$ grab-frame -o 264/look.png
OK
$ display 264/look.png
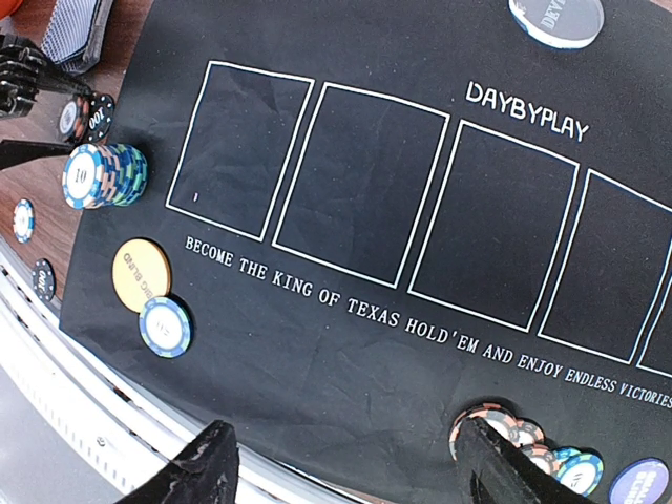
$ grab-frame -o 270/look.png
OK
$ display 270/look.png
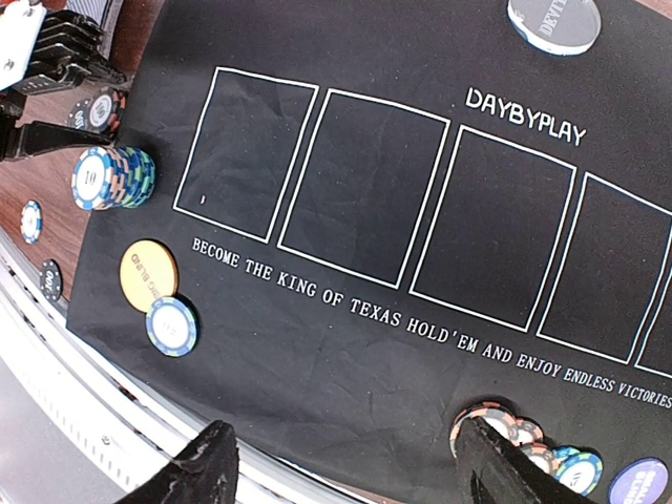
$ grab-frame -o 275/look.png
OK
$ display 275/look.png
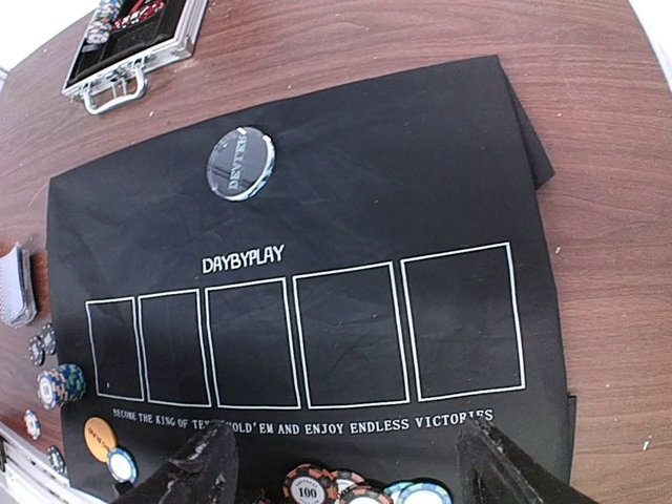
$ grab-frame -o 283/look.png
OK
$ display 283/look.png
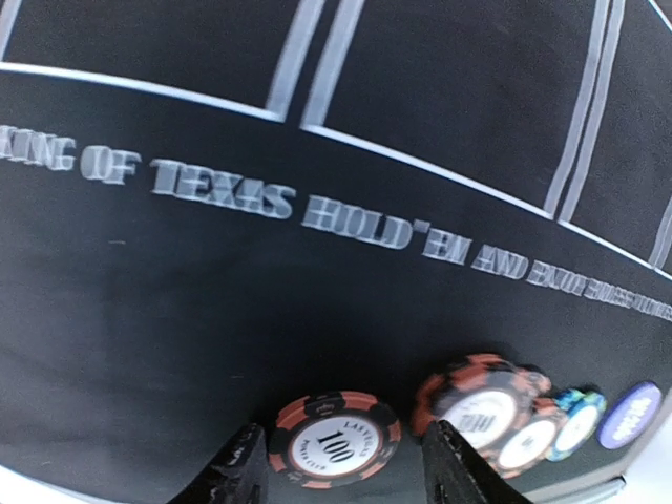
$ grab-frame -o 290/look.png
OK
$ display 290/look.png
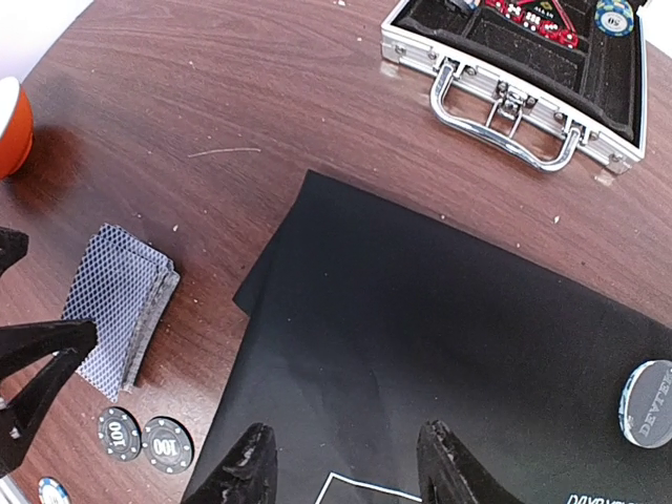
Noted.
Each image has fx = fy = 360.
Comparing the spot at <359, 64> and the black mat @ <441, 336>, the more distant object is the spot at <359, 64>.
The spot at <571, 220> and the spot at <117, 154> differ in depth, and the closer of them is the spot at <571, 220>.
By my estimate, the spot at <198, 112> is 24.3 cm from the camera.
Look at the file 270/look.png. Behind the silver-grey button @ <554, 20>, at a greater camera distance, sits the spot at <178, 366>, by 5.3 cm.
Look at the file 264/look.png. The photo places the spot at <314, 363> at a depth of 19.1 cm.
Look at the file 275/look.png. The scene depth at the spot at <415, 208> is 23.4 cm.
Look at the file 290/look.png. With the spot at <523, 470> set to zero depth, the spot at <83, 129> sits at 9.0 cm.
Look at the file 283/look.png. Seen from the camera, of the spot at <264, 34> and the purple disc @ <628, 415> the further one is the purple disc @ <628, 415>.
